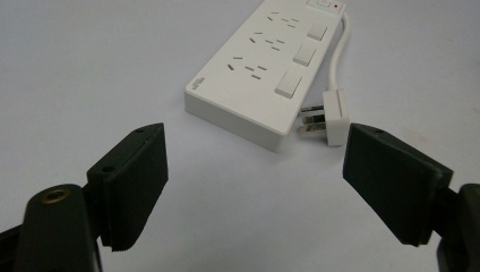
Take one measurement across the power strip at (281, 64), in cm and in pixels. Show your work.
Actual size ≈ 8.4 cm
Edges: (229, 40), (313, 80)
Apparent size = sqrt((313 - 229)^2 + (80 - 40)^2) = 93 px
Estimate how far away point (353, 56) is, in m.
0.267
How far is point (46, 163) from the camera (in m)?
0.170
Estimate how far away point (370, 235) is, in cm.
16.2
